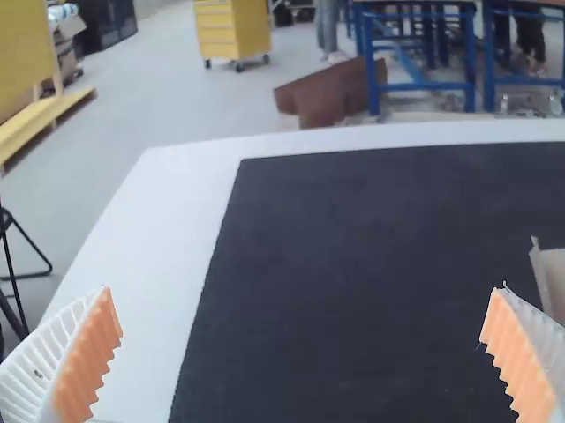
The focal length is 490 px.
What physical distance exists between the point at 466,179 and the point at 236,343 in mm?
507

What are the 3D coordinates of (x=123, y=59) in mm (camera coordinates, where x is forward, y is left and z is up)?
(6445, 2704, 2401)

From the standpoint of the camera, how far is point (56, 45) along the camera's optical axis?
521.3 cm

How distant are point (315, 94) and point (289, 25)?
4792 mm

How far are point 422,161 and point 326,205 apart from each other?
233 millimetres

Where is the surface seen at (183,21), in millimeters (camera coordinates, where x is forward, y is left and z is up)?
(7903, 2194, 3599)

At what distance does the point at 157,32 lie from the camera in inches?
306.07

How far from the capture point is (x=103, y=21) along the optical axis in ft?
21.787

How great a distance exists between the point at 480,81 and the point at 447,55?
79.2 centimetres

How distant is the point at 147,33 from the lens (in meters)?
7.787

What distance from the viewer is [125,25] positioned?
7189mm

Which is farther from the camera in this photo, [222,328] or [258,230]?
[258,230]

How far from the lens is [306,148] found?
39.67 inches

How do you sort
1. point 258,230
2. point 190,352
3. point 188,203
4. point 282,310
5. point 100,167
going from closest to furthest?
point 190,352 < point 282,310 < point 258,230 < point 188,203 < point 100,167

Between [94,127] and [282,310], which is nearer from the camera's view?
[282,310]

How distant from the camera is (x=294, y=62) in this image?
15.934 ft

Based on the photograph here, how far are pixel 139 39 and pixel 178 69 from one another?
3235 millimetres

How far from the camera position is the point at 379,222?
73.3 centimetres

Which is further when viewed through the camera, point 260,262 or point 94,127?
point 94,127

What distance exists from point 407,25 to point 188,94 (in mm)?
2732

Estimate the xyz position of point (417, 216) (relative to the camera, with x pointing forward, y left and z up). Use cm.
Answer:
(73.9, -17.4, 0.6)

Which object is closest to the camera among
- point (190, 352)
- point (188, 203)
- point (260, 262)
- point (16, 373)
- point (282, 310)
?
point (16, 373)

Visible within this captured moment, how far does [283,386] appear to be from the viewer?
0.487 meters
